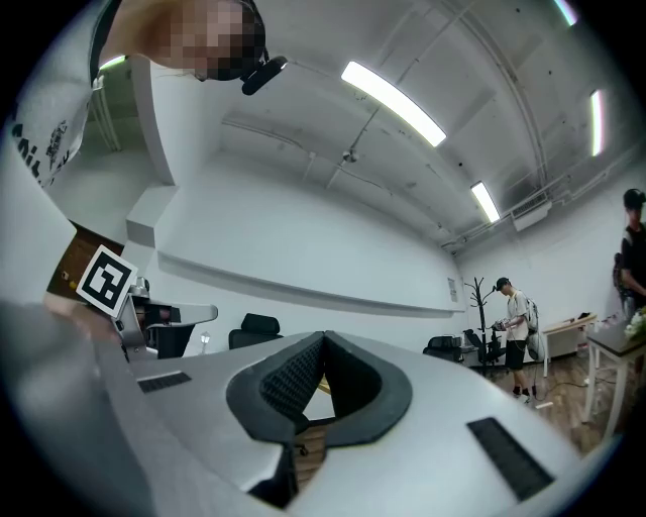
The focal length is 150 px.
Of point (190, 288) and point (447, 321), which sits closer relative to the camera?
point (190, 288)

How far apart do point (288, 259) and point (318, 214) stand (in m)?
0.786

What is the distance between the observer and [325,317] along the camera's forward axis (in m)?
1.666

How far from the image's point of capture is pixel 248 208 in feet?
5.311

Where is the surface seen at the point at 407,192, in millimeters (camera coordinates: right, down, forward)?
(1497, -1159, 2434)

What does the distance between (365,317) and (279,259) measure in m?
1.318

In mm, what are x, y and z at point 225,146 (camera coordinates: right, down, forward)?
(-1422, -1585, 1692)

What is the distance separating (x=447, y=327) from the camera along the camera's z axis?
2.600 metres

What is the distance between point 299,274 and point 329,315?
602mm

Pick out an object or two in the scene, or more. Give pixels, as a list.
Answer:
- distance [517,327]

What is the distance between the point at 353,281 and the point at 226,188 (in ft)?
6.368

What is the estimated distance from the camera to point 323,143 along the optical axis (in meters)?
1.844

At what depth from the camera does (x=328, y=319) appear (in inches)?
65.75

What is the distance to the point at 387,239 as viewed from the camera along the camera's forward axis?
243.0 cm

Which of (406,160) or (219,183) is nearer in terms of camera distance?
(219,183)

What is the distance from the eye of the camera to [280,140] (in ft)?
5.495

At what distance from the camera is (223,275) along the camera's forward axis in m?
1.383

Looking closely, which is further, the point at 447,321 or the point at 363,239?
the point at 447,321
